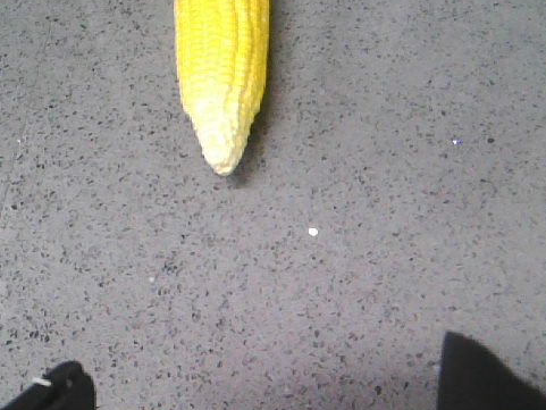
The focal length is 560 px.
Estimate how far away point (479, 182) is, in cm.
27.1
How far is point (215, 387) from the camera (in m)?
0.23
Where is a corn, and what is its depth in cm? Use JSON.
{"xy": [221, 19], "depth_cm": 26.3}
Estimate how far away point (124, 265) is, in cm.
25.7
